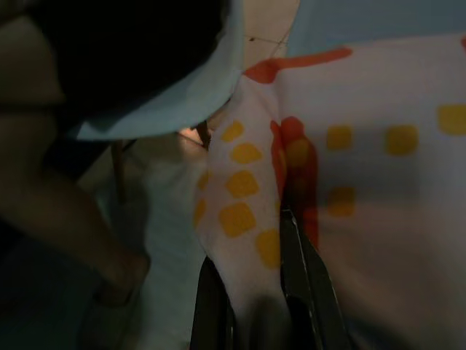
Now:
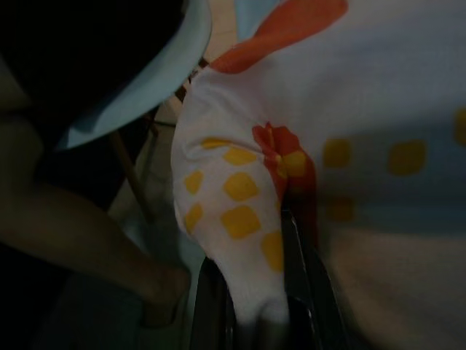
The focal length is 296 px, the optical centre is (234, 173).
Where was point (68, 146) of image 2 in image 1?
[77, 137]
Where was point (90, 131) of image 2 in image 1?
[105, 132]
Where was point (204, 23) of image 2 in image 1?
[234, 65]
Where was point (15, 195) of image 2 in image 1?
[24, 180]
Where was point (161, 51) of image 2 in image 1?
[188, 76]
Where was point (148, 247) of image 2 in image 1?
[114, 226]
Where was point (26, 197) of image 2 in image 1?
[32, 181]
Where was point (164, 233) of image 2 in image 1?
[132, 217]
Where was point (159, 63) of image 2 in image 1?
[185, 88]
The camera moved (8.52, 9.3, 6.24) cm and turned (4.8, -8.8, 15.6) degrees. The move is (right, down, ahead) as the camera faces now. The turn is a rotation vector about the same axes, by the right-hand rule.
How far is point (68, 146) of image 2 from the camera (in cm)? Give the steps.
Same point in image 1: (77, 137)
Lens distortion: small
Corrected for the turn = (77, 137) rotated by (-4.8, 8.8, -15.6) degrees = (131, 198)
Disparity in x = 131 - 68 = 63 px
Pixels from centre = 131 - 234 = -103 px
Depth = (focal length · move right - pixels from centre · move ahead) / disparity = (296 · 8.52 - (-103) · 6.24) / 63 = (2521.92 - (-642.72)) / 63 = 3164.64 / 63 = 50.2 cm
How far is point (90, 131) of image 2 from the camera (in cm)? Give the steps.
Same point in image 1: (105, 132)
Lens distortion: small
Corrected for the turn = (105, 132) rotated by (-4.8, 8.8, -15.6) degrees = (153, 186)
Disparity in x = 153 - 90 = 63 px
Pixels from centre = 153 - 234 = -81 px
Depth = (focal length · move right - pixels from centre · move ahead) / disparity = (296 · 8.52 - (-81) · 6.24) / 63 = (2521.92 - (-505.44)) / 63 = 3027.36 / 63 = 48.1 cm
